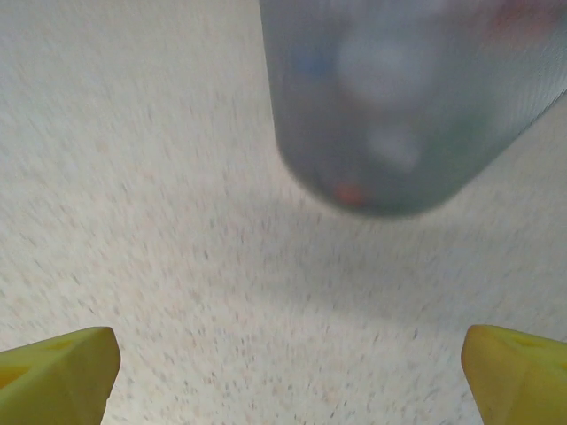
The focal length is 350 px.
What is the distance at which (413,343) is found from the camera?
0.917ft

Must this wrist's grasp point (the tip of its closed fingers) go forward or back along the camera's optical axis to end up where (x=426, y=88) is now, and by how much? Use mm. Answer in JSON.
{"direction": "forward", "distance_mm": 86}

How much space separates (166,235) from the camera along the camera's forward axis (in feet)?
1.052

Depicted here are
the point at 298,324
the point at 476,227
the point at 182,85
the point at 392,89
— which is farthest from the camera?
the point at 182,85

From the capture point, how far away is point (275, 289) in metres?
0.299

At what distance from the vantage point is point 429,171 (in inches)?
10.37

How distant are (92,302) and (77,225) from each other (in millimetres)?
79

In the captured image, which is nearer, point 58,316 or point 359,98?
point 359,98

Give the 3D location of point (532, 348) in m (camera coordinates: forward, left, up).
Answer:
(0.075, -0.054, -0.029)

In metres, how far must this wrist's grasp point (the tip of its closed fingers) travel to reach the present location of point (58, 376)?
0.053

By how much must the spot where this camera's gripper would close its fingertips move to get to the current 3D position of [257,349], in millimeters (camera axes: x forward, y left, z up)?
(183, 23, -72)

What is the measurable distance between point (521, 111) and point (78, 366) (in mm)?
247

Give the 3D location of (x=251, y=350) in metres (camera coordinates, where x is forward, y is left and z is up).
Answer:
(0.276, 0.027, -0.107)

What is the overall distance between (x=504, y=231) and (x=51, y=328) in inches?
16.14

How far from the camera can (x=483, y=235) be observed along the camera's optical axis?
32.5 cm

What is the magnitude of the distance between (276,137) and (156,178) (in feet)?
0.421

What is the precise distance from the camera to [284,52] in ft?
0.678

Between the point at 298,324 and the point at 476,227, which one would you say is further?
the point at 476,227

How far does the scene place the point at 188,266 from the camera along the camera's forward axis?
30.7 centimetres

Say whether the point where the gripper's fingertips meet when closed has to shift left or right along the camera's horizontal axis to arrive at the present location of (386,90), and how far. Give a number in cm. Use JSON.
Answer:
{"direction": "right", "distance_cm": 5.4}

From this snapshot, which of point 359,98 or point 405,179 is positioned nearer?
point 359,98

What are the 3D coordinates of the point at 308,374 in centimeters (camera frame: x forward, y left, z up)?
(26.8, -1.9, -12.4)

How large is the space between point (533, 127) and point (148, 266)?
43.5 centimetres

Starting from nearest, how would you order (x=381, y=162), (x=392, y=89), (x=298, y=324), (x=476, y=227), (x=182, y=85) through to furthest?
1. (x=392, y=89)
2. (x=381, y=162)
3. (x=298, y=324)
4. (x=476, y=227)
5. (x=182, y=85)

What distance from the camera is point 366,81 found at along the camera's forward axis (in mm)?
185

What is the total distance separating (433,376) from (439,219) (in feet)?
0.465

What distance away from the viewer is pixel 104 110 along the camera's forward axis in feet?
1.278
